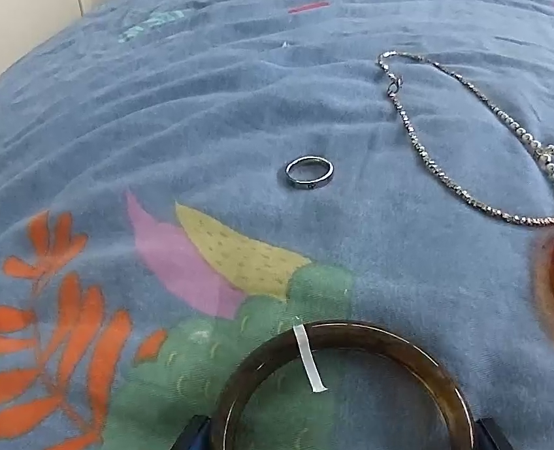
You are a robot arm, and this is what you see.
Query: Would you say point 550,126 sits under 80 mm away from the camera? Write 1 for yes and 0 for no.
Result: 0
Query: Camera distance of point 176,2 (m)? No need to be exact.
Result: Approx. 0.50 m
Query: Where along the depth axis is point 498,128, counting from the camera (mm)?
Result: Approx. 186 mm
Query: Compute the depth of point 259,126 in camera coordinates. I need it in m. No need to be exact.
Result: Approx. 0.20 m
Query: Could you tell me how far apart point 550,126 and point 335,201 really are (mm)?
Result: Approx. 144 mm
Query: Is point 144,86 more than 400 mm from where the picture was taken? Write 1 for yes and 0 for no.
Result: 0
